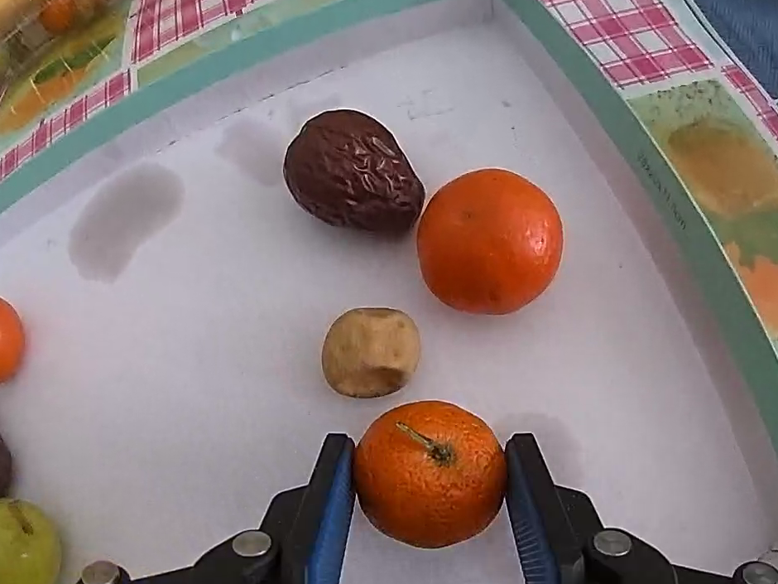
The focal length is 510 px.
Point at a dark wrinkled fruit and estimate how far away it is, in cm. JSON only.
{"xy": [346, 169], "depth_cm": 13.9}
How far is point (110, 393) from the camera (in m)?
0.15
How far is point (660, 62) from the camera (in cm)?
17.8
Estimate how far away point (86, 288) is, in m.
0.17
